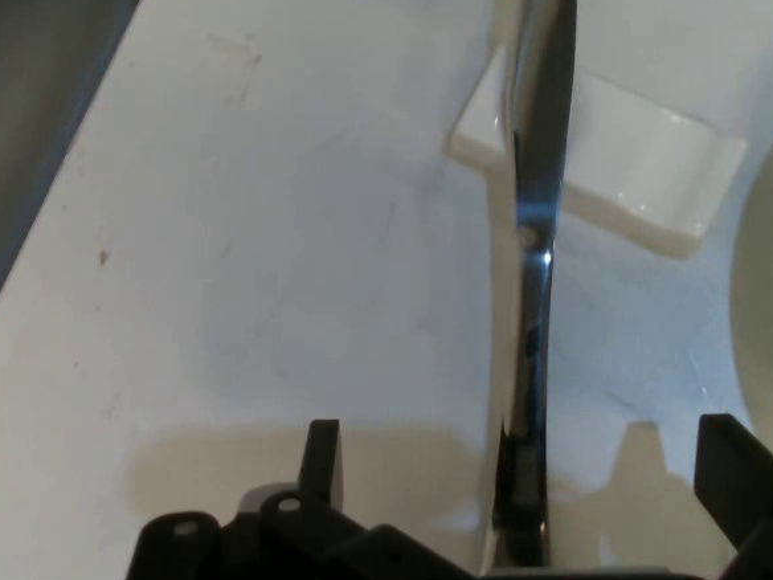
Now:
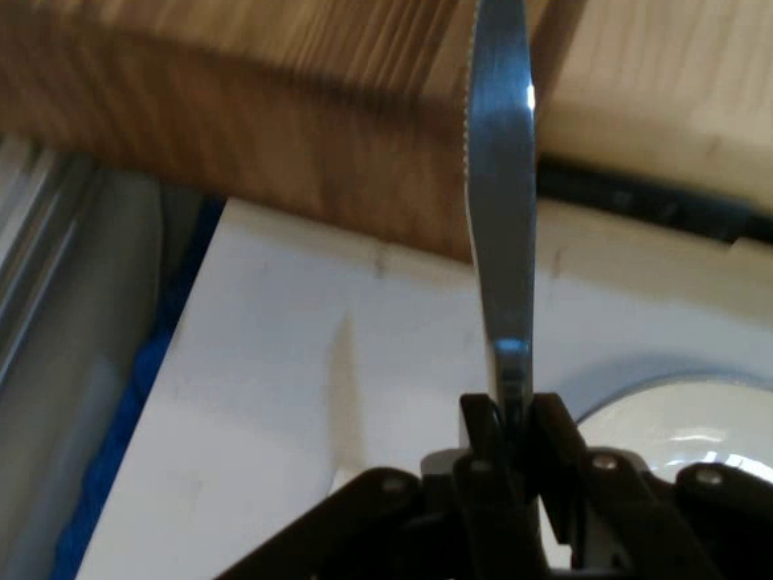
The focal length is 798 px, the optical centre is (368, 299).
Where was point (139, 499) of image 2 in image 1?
[160, 81]
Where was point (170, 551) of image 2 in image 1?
[204, 163]
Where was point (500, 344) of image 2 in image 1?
moved
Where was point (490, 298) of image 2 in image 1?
moved
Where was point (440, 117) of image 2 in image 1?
out of view
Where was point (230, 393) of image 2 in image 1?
out of view
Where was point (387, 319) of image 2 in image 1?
out of view
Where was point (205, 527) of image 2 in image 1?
[263, 135]
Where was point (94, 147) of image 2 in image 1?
out of view
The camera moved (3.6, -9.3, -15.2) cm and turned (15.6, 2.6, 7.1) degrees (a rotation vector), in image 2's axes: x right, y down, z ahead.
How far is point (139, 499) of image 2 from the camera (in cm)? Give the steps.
Match in image 1: (160, 81)
Lens distortion: small
With the camera's turn undone = (160, 81) rotated by (-15.6, -2.6, -7.1) degrees = (116, 330)
Shift in y = 330 - 499 = -169 px
Pixels from centre = 330 - 299 = 31 px
Depth = (focal length * move down - pixels from centre * move ahead) / shift = (798 * (-9.3) - 31 * (-15.2)) / (-169) = (-7421.4 - (-471.2)) / (-169) = -6950.2 / (-169) = 41.1 cm
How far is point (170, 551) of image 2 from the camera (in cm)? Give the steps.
Match in image 1: (204, 163)
Lens distortion: small
With the camera's turn undone = (204, 163) rotated by (-15.6, -2.6, -7.1) degrees = (165, 405)
Shift in y = 405 - 551 = -146 px
Pixels from centre = 405 - 299 = 106 px
Depth = (focal length * move down - pixels from centre * move ahead) / shift = (798 * (-9.3) - 106 * (-15.2)) / (-146) = (-7421.4 - (-1611.2)) / (-146) = -5810.2 / (-146) = 39.8 cm
